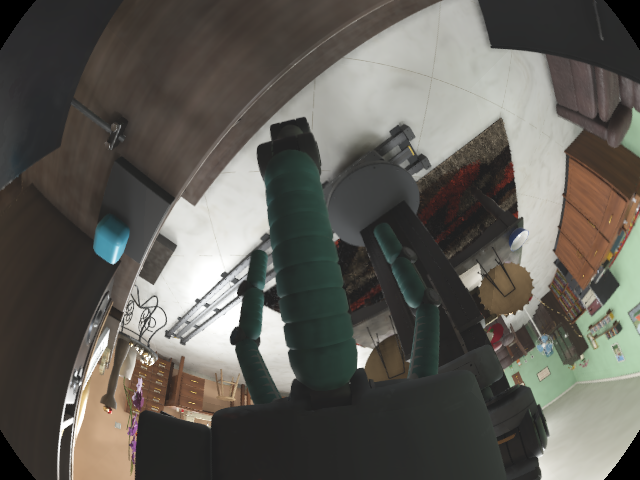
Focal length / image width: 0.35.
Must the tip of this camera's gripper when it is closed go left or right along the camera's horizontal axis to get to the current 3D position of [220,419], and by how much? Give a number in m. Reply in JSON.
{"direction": "left", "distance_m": 0.021}

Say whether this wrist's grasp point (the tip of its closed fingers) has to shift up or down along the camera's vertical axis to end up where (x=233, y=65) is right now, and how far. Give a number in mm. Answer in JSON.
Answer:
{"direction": "up", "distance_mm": 186}

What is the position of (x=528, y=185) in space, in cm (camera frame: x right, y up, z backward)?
(172.8, 45.2, -124.7)

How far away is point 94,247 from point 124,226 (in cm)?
7.8

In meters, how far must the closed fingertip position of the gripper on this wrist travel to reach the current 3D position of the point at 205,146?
0.198

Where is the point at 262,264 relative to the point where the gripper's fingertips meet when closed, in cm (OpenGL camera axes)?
(-4.3, -4.1, -1.0)

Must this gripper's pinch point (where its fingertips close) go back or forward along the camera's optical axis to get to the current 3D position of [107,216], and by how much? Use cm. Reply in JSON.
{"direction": "forward", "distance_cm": 7.3}

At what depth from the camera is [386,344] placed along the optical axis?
116.9 cm

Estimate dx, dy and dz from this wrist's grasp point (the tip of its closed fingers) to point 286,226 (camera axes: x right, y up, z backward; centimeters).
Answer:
(-0.2, -1.7, 12.5)

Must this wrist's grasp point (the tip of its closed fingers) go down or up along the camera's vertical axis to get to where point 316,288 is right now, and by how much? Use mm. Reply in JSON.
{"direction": "down", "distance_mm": 30}

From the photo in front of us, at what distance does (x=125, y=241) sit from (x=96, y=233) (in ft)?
0.185

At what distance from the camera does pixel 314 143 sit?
0.199ft

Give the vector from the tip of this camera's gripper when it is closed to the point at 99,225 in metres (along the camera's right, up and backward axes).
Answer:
(-0.341, 0.003, -0.055)

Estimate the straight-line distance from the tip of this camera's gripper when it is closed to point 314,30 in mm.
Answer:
222

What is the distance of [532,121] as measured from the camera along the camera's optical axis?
0.897m

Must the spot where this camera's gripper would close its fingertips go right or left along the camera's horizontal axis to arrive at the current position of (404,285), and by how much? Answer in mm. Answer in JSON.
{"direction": "right", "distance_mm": 63}

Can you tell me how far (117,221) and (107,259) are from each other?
0.238 feet

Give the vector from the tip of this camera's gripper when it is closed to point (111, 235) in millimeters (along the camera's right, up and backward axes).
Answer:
(-321, -13, -69)

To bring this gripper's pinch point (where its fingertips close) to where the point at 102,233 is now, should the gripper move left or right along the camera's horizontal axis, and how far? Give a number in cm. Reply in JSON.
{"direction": "left", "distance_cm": 33.5}

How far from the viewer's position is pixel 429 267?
0.687 meters
